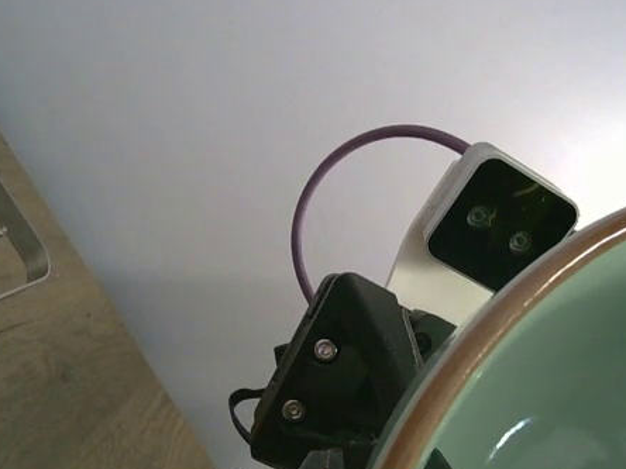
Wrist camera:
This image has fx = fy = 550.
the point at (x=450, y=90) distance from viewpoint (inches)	27
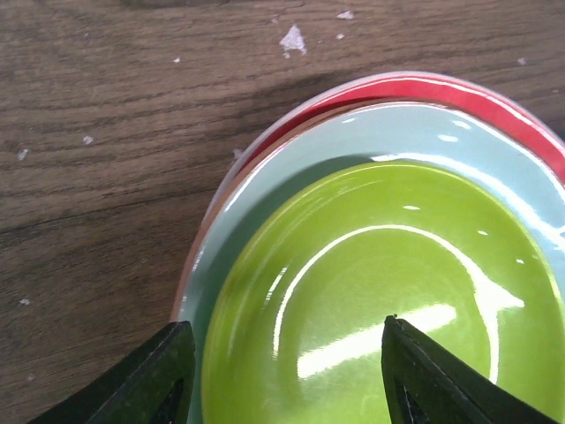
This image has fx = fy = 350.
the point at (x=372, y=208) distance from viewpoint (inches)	5
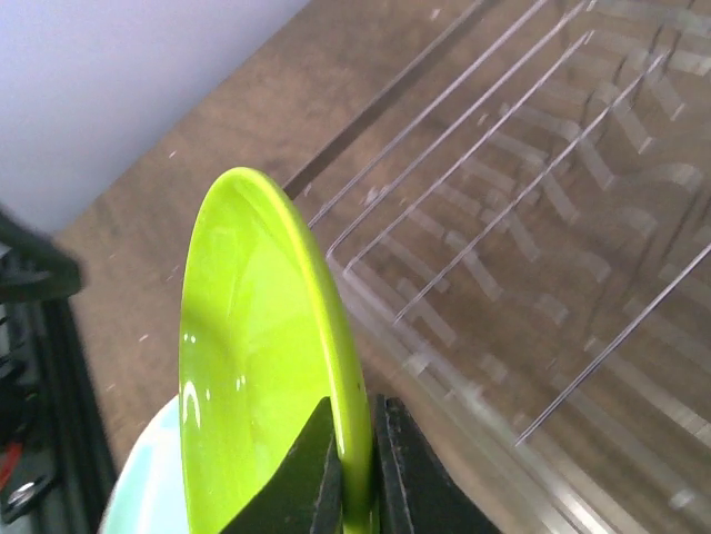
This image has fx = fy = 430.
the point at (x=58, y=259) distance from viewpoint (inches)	7
